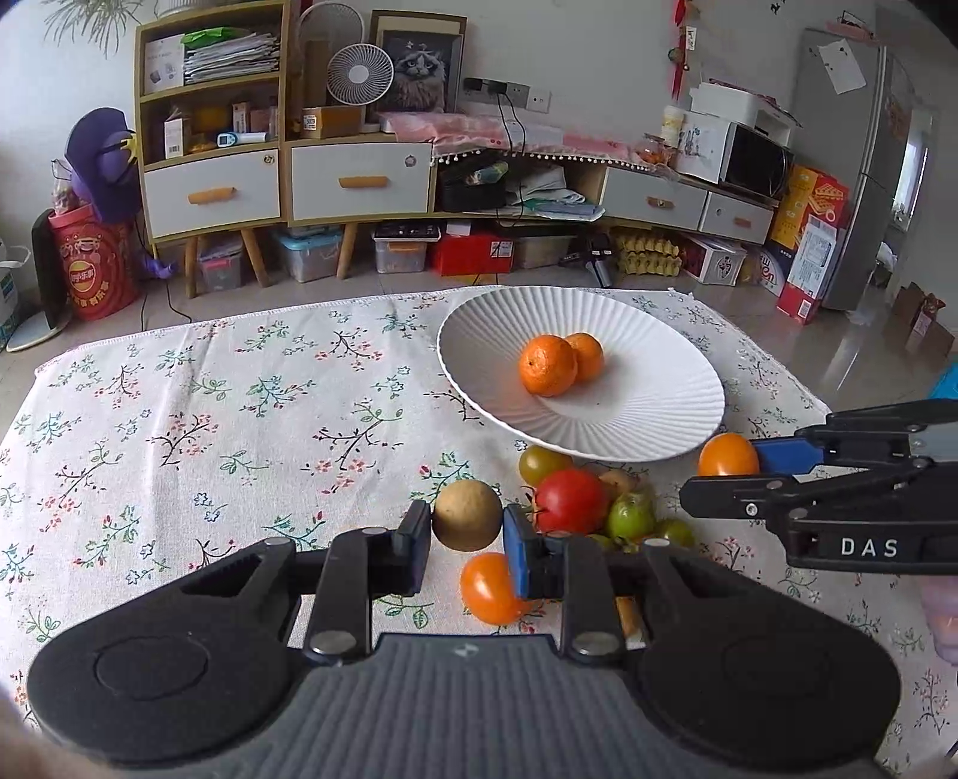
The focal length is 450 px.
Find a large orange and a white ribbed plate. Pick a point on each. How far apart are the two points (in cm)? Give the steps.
Large orange: at (546, 361), depth ≈ 29.6 cm
White ribbed plate: at (657, 401), depth ≈ 30.9 cm
Gap across the image ≈ 9.1 cm
Depth gap = 30.9 - 29.6 = 1.3 cm
Total distance = √(gap across the image² + depth gap²) = √(9.1² + 1.3²) = 9.2 cm
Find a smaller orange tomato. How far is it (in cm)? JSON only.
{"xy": [726, 455], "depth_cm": 17.1}
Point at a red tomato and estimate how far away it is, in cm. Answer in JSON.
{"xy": [570, 498], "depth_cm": 21.9}
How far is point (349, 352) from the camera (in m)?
0.345
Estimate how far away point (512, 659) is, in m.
0.057
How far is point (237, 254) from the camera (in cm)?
104.9
